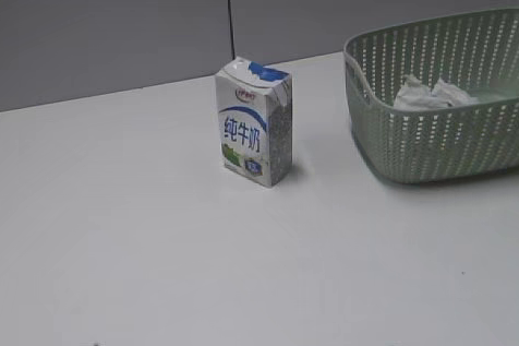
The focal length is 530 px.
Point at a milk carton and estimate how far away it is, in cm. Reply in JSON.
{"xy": [253, 93], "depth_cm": 45.8}
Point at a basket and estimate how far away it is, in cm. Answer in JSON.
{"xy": [503, 55], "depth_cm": 58.3}
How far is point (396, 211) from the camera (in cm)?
49.3
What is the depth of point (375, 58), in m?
0.578
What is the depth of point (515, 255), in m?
0.437
